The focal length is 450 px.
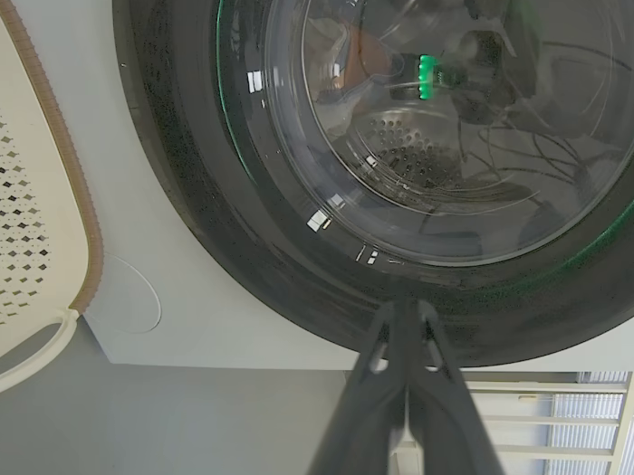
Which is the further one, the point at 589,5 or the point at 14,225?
the point at 14,225

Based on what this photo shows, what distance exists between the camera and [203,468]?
74.5cm

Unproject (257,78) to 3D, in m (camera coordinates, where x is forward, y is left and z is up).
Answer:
(0.326, 0.041, 0.113)

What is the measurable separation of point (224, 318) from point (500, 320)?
0.884 feet

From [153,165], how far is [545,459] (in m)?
1.65

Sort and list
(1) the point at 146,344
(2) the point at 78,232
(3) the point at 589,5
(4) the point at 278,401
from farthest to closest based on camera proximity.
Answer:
1. (4) the point at 278,401
2. (1) the point at 146,344
3. (2) the point at 78,232
4. (3) the point at 589,5

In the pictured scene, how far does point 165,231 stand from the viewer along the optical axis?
1.415 feet

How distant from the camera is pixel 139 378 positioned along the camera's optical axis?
627 millimetres

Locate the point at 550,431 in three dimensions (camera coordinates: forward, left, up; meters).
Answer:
(1.380, -0.789, -0.675)

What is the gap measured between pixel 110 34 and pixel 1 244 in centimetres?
20.0

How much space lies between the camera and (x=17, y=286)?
0.40 m

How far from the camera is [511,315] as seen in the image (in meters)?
0.33

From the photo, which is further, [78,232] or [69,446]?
[69,446]

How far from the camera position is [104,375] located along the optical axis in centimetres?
57.3

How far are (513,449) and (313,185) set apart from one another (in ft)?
4.81

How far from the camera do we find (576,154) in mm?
297

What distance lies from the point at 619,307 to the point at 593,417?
52.07 inches

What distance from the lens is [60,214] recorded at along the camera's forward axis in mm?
405

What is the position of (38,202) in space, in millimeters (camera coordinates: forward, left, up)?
(405, 222, 29)

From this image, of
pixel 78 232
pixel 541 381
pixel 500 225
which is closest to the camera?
pixel 500 225

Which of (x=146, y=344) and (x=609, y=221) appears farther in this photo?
(x=146, y=344)

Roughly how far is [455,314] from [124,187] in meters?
0.30

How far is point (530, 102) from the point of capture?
29.7 centimetres
